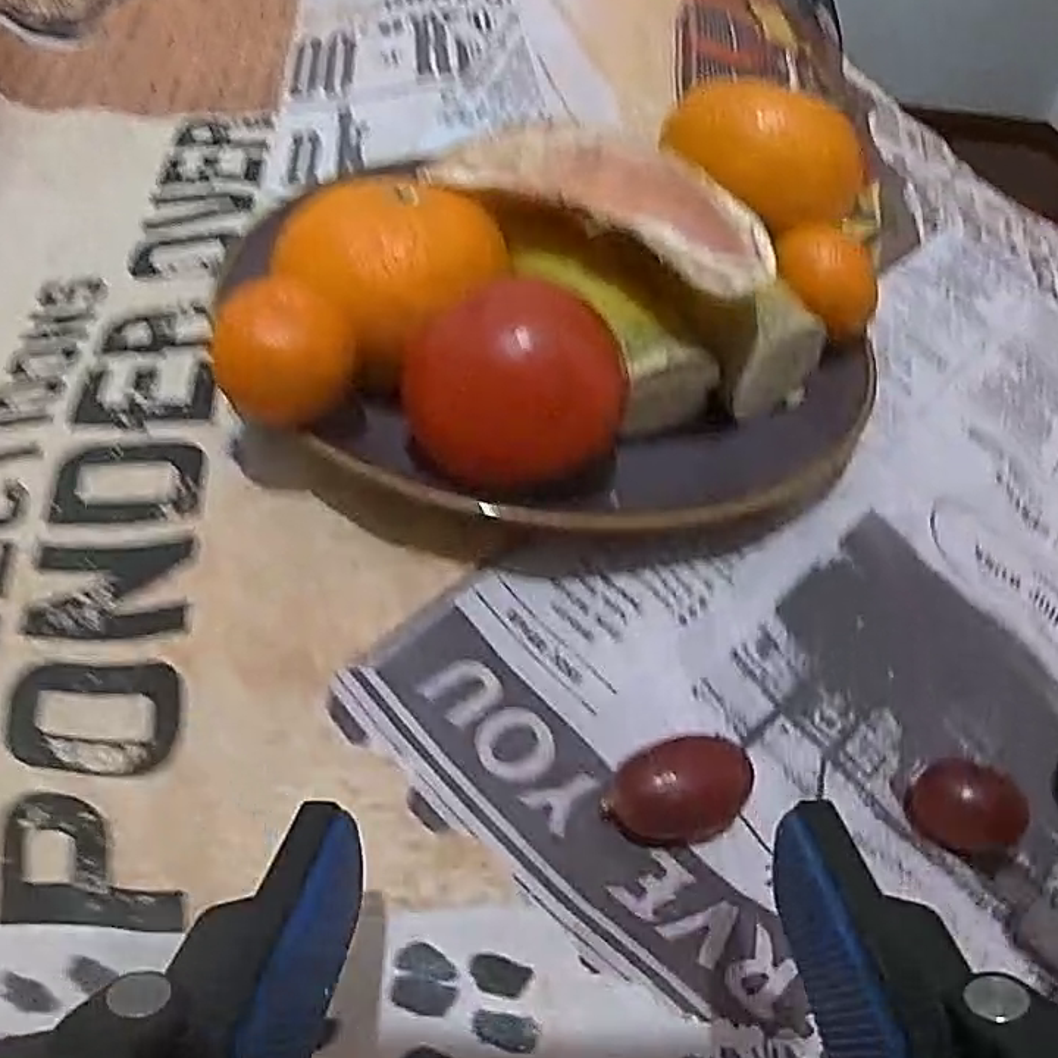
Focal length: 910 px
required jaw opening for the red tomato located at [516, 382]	47 millimetres
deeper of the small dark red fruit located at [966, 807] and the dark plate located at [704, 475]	the dark plate
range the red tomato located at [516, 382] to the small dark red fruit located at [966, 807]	131 millimetres
